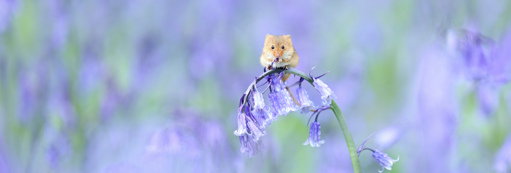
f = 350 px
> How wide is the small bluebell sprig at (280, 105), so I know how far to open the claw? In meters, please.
It measures about 0.059 m.
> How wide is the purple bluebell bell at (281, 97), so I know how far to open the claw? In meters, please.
It measures about 0.012 m.
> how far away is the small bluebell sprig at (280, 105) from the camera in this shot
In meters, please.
I'd say 0.194 m.
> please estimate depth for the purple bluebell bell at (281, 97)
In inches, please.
Its depth is about 7.6 in.
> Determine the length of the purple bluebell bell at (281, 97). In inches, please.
My estimate is 0.9 in.
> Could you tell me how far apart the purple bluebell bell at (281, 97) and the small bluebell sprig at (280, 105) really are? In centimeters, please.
Just about 0.5 cm.
